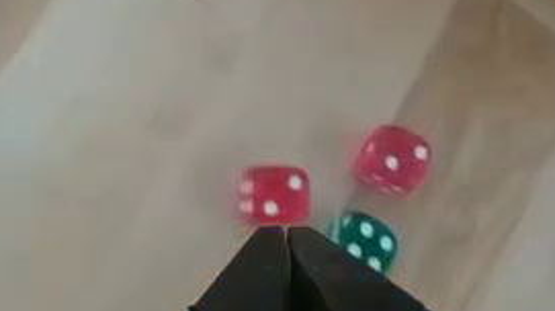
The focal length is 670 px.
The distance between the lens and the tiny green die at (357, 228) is 0.16 metres.
